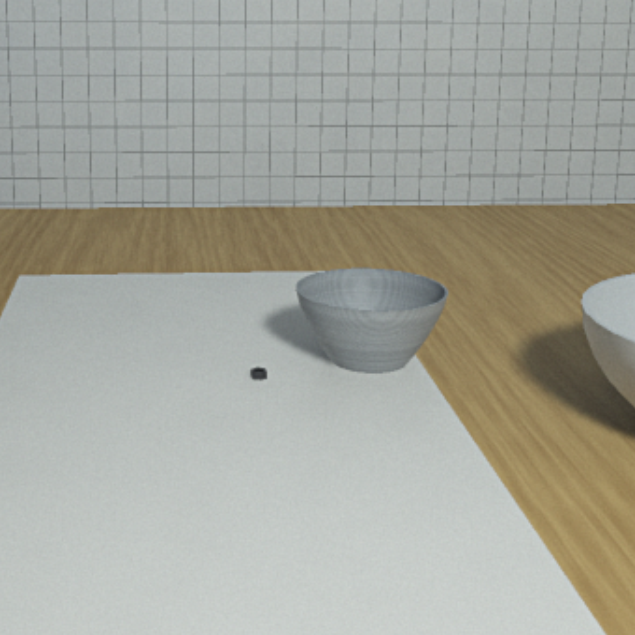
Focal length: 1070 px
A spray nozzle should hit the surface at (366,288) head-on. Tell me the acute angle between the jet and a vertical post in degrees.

68

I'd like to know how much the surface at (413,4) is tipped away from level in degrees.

90

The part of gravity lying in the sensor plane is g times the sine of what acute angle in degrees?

72

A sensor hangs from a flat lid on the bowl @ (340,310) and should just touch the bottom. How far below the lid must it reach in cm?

4.2

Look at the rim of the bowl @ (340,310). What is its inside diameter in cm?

9.6

